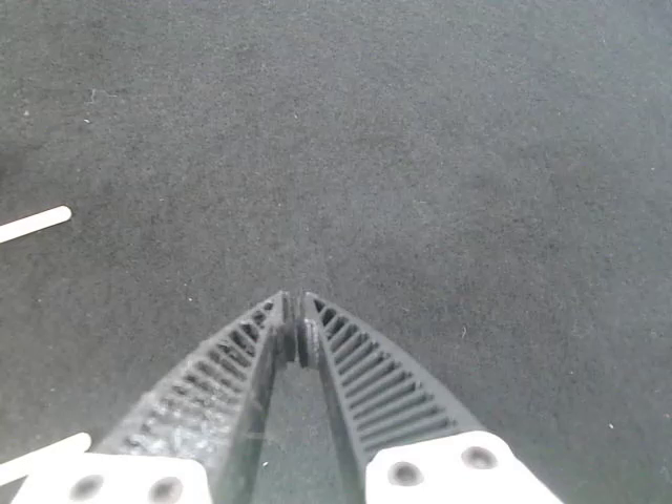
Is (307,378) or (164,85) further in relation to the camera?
(164,85)

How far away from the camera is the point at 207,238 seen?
192 millimetres

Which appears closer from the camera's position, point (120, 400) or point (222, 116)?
point (120, 400)

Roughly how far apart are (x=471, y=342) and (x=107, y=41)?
8.61 inches

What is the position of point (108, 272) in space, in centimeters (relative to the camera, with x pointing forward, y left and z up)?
(18.5, 9.3, -0.8)

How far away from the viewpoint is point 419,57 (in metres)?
0.231

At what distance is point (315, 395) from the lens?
16.9 centimetres

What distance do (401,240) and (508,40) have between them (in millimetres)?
124

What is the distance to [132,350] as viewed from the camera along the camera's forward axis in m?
0.174

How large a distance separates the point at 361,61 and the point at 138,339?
0.159 m

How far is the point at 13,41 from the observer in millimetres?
230

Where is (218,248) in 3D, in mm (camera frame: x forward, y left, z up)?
(190, 51, 2)

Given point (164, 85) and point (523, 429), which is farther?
point (164, 85)

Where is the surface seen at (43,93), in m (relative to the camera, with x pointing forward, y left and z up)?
(0.218, 0.139, 0.073)

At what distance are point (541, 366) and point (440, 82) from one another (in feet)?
0.444

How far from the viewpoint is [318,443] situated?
6.41 inches

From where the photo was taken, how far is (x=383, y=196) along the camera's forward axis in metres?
0.200

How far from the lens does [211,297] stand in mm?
182

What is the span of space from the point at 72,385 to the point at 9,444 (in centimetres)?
2.7

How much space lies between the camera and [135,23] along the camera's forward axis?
0.771ft

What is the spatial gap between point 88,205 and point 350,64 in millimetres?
133
